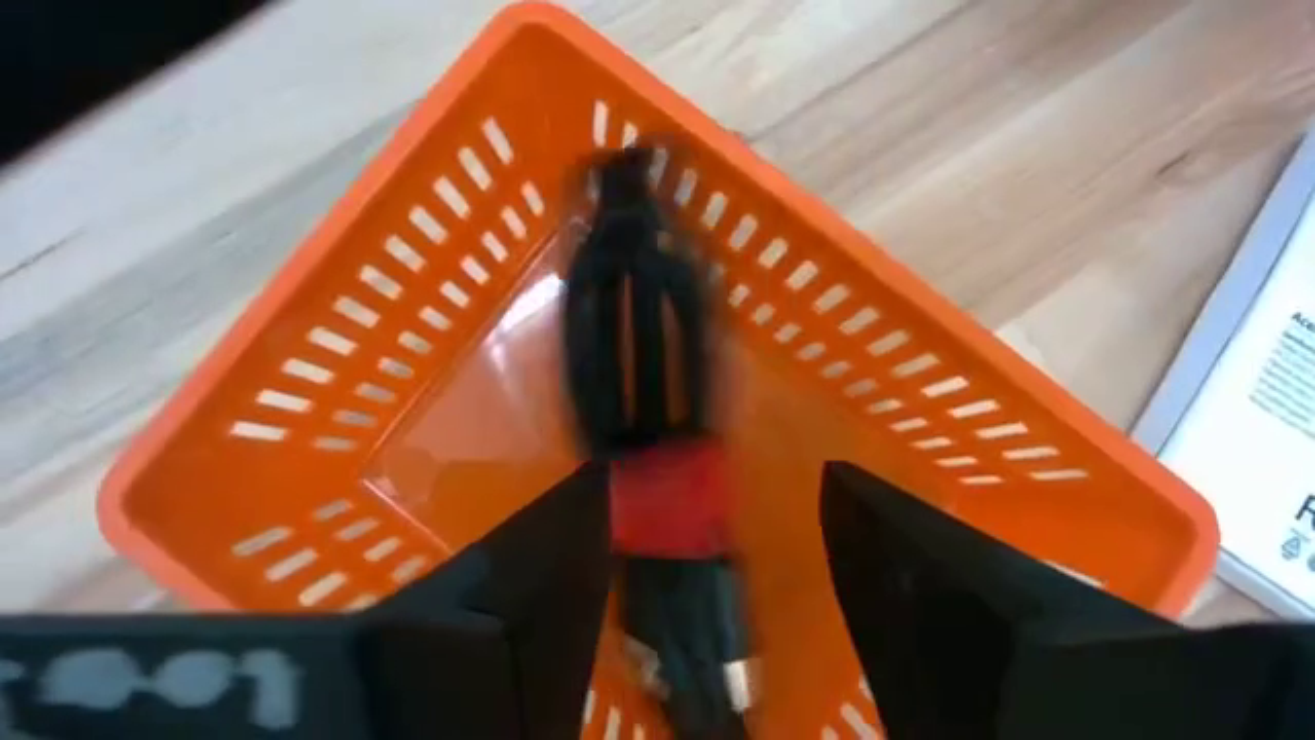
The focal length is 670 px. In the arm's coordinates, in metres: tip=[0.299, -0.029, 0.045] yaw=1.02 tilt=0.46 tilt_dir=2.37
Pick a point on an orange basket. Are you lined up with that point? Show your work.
Orange basket: at (362, 430)
Where the gripper would land: (709, 487)
Gap right in the image ~ -0.075 m
Gap up in the image ~ 0.011 m
Image right, in the arm's axes = (cos(yaw), sin(yaw)) = (cos(1.02), sin(1.02)) = (0.523, 0.852)
Image up, in the arm's axes = (-sin(yaw), cos(yaw)) = (-0.852, 0.523)
Move = gap right * image right + gap up * image up = -0.075 * (0.523, 0.852) + 0.011 * (-0.852, 0.523) = (-0.049, -0.058) m
Target = tip + move = (0.299, -0.029) + (-0.049, -0.058) = (0.250, -0.087) m
Distance to move = sqrt((-0.049)**2 + (-0.058)**2) = 0.076 m
Lined up (within 0.02 m)? 0.076 >= 0.02, so no
